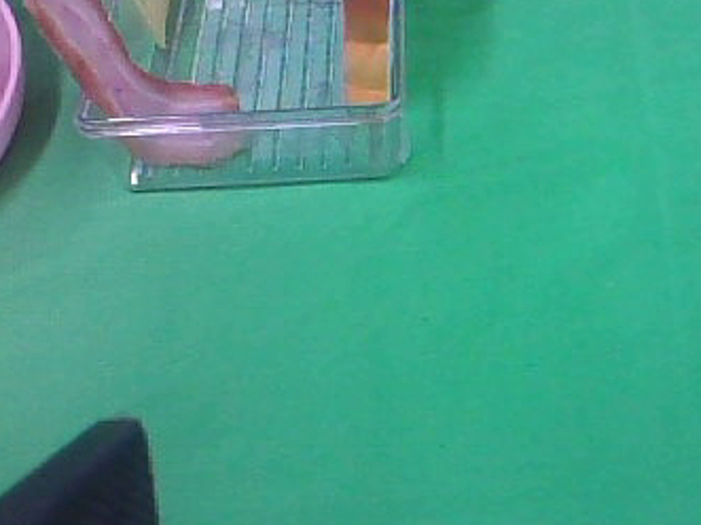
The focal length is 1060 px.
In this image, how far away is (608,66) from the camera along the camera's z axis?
1.590ft

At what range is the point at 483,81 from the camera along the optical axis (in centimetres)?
48.8

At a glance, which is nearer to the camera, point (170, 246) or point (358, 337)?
point (358, 337)

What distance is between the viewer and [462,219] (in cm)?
44.1

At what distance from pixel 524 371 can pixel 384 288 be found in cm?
6.7

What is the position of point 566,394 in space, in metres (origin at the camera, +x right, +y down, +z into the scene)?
(0.079, 0.049, 0.387)

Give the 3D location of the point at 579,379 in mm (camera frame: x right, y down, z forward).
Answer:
(85, 44, 390)

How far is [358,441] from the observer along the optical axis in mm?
387

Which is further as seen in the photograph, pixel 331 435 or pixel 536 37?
pixel 536 37

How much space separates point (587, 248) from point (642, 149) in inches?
2.41

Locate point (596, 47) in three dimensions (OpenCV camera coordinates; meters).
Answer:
(0.117, -0.103, 0.493)

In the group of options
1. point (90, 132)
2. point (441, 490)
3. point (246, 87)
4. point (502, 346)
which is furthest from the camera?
point (246, 87)

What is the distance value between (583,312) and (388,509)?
0.107 metres

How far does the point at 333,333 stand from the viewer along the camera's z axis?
415 millimetres

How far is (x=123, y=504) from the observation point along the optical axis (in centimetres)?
11.4

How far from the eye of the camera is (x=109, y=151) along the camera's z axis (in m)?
0.474

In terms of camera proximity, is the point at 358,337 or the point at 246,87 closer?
the point at 358,337

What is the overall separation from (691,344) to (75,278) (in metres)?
0.247

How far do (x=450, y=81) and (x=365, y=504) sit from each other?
210 millimetres

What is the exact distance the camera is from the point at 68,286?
1.458ft

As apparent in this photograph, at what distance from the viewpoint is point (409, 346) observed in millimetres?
408

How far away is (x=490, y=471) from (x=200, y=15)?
0.931 ft

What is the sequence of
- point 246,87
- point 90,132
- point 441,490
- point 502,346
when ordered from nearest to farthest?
point 441,490 < point 502,346 < point 90,132 < point 246,87
